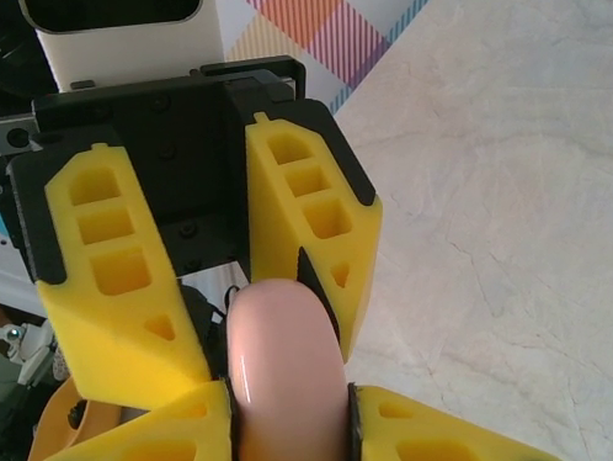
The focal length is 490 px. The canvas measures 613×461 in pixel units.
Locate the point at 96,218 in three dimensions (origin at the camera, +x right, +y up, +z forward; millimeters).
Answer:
(-46, 3, 104)

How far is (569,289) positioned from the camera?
13.17 inches

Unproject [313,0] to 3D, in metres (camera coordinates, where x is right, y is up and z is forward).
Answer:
(0.009, 0.319, 0.671)

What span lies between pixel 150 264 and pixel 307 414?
4.5cm

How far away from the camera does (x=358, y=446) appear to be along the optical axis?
7.3cm

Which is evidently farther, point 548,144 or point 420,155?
point 420,155

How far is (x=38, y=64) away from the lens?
6.51 inches

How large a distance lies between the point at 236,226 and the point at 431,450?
104mm

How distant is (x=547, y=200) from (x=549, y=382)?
0.140m

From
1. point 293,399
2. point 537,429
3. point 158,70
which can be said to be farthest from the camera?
point 537,429

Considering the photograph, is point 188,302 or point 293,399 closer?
point 293,399

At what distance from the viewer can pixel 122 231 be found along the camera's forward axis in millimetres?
107

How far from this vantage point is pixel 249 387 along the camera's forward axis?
7.9cm

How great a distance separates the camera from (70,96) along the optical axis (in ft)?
0.421

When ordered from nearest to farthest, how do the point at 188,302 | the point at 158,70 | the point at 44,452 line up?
the point at 188,302, the point at 158,70, the point at 44,452

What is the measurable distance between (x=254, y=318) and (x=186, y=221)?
0.081m

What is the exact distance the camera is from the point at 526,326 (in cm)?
34.5

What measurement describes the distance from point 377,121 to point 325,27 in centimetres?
18.6

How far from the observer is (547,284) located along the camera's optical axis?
348 millimetres

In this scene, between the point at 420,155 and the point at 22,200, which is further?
the point at 420,155

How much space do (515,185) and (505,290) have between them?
9.3cm

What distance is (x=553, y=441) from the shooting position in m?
0.299

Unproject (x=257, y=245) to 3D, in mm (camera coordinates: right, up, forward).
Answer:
(-14, -4, 137)
